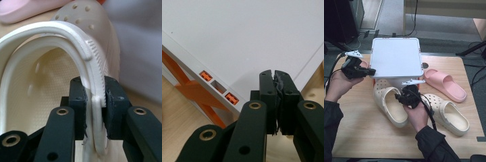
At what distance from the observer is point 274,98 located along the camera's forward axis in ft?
0.247

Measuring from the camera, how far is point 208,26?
13.9 cm

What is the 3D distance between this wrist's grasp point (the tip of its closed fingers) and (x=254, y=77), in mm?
17

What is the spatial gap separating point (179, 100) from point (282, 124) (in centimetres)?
24.5

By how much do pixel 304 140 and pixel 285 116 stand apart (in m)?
0.015

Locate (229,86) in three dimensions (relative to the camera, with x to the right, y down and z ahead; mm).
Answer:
(-9, 4, 111)

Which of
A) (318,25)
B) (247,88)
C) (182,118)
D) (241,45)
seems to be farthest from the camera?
(182,118)

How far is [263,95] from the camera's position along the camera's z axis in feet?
0.248

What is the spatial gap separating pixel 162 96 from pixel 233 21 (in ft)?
0.701

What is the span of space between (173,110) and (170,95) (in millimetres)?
31

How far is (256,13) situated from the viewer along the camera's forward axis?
0.503 feet

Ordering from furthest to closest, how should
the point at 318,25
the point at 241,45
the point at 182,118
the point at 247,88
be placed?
the point at 182,118
the point at 318,25
the point at 241,45
the point at 247,88

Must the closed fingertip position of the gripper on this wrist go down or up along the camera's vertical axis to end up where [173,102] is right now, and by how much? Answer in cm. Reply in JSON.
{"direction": "down", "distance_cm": 3.1}

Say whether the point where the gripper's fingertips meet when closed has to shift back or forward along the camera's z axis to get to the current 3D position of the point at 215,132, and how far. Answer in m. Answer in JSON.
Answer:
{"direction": "back", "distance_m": 0.052}

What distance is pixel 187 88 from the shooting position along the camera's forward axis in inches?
7.23

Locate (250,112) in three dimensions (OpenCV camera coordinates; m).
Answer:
(0.003, 0.014, 0.067)

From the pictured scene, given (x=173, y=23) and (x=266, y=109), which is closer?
(x=266, y=109)

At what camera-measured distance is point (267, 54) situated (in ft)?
0.421

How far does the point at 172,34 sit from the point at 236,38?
5.4cm

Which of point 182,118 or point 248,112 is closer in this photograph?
point 248,112

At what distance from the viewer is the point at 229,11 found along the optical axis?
0.495 feet

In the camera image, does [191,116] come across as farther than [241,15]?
Yes

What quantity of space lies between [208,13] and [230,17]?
21mm

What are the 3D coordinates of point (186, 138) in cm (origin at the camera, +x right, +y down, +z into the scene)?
(-9.2, 9.5, 25.0)

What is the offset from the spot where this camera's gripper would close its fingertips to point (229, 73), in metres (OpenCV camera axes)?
(-0.032, -0.014, 0.005)

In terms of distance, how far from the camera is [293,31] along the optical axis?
0.478 feet

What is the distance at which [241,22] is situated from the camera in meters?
0.145
